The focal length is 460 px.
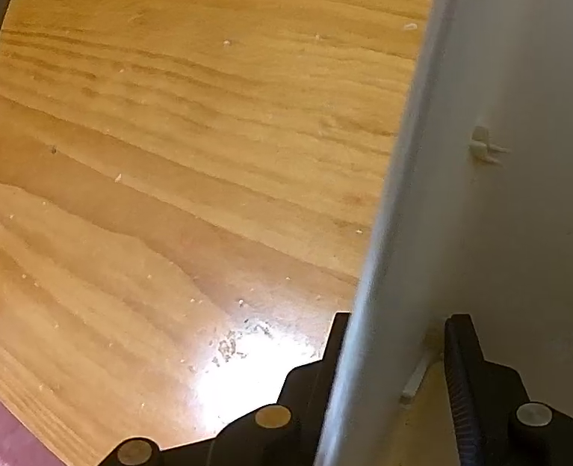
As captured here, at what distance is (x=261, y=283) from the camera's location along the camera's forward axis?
0.155 meters

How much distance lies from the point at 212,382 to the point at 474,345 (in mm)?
105

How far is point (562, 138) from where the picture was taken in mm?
111

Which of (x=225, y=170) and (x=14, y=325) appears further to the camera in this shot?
(x=14, y=325)

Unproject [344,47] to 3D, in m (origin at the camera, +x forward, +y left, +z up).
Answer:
(0.137, -0.017, 0.059)

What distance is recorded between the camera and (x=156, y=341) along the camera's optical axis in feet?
0.577

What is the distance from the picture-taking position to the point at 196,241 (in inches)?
6.44

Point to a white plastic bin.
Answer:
(456, 48)

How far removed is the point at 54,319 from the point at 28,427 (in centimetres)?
9.2

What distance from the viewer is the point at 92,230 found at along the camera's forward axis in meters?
0.185

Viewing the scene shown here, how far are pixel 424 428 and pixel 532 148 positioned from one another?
0.302ft

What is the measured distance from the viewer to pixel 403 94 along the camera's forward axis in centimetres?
13.1

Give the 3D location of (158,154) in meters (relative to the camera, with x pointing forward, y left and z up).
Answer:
(0.168, 0.049, 0.029)

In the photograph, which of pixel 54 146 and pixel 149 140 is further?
pixel 54 146

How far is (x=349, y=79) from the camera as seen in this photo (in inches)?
5.39

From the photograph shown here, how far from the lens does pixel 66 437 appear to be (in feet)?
0.700

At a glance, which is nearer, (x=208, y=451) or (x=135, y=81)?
(x=208, y=451)
